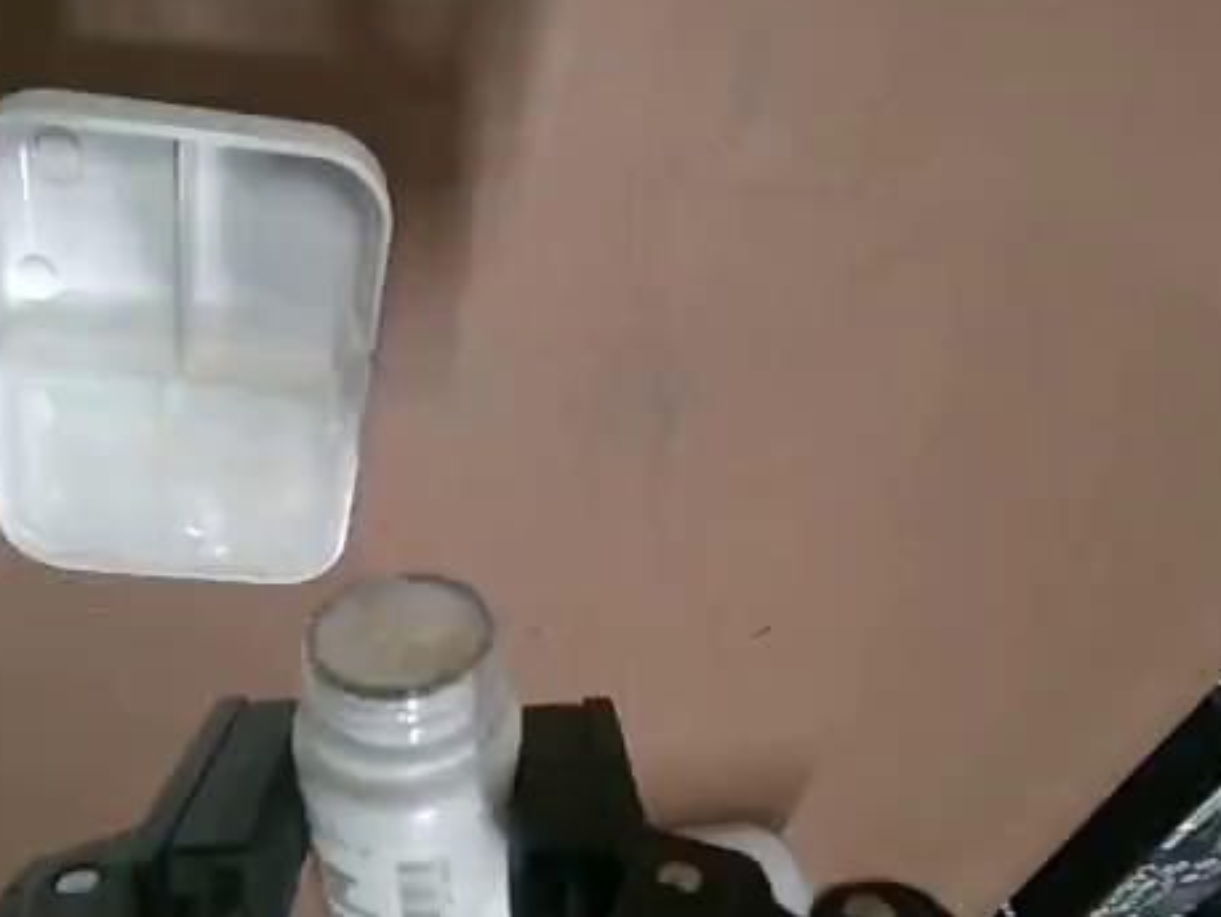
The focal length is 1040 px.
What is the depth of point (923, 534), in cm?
31.8
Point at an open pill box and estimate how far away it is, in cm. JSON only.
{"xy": [169, 371], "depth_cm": 20.5}
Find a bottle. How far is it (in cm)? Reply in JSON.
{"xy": [395, 713], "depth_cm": 11.3}
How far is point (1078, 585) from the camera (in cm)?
35.5
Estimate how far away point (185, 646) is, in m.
0.282
